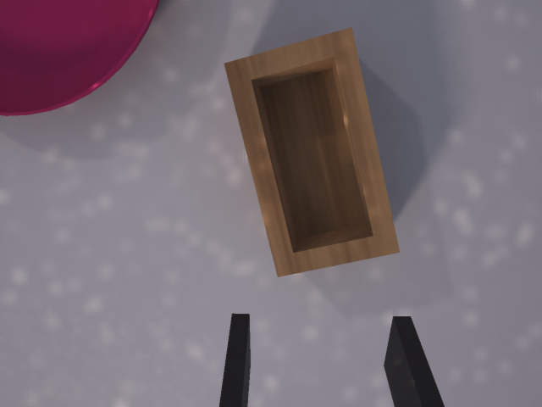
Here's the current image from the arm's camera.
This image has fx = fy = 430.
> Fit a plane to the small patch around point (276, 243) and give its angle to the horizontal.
0 deg
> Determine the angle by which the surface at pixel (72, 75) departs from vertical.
61 deg
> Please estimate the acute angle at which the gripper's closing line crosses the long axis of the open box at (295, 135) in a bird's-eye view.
75 deg
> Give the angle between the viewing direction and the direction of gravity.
11 deg
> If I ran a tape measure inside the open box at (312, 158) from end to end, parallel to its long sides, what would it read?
7 cm
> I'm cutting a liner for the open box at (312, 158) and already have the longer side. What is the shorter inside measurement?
3 cm
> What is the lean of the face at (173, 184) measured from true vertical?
90 deg
